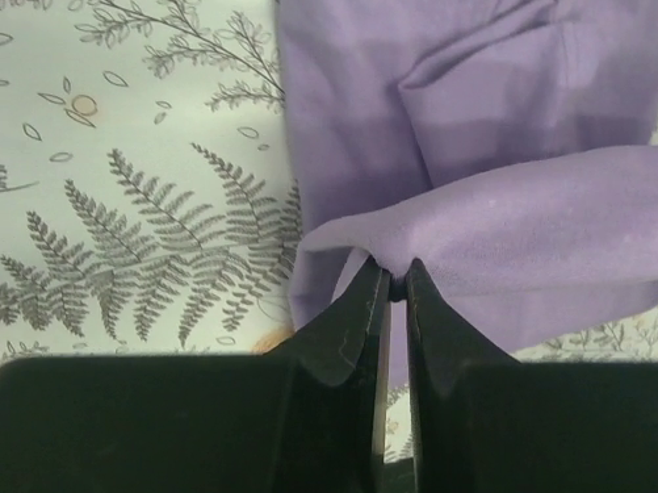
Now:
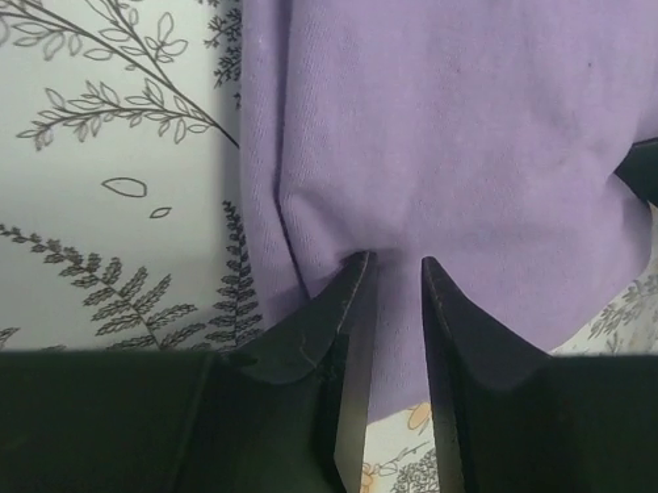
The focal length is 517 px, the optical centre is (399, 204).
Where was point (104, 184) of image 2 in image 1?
[239, 131]
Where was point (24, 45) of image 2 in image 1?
[212, 65]
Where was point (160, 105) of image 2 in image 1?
[269, 95]
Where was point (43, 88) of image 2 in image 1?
[218, 84]
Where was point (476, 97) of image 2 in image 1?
[458, 104]
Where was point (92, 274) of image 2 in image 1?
[228, 174]
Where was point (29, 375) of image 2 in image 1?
on the gripper
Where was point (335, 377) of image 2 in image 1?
on the gripper
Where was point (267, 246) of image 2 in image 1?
[316, 174]
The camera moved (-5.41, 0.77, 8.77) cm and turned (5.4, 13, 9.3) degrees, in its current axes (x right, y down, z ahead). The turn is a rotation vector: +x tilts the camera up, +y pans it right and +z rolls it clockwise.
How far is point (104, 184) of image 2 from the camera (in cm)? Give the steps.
In image 1: (239, 131)
Lens distortion: small
With the camera's turn undone = (239, 131) rotated by (-5.4, -13, -9.3) degrees = (93, 215)
Parallax in y = 215 - 184 = 31 px
Pixels from centre = 215 - 204 = 11 px
Depth = (focal length * move down - pixels from centre * move ahead) / parallax = (517 * 0.77 - 11 * 8.77) / 31 = (398.09 - 96.47) / 31 = 301.62 / 31 = 9.7 cm
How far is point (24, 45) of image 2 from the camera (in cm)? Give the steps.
In image 1: (212, 65)
Lens distortion: small
With the camera's turn undone = (212, 65) rotated by (-5.4, -13, -9.3) degrees = (51, 148)
Parallax in y = 148 - 45 = 103 px
Pixels from centre = 148 - 204 = -56 px
Depth = (focal length * move down - pixels from centre * move ahead) / parallax = (517 * 0.77 - (-56) * 8.77) / 103 = (398.09 - (-491.12)) / 103 = 889.21 / 103 = 8.6 cm
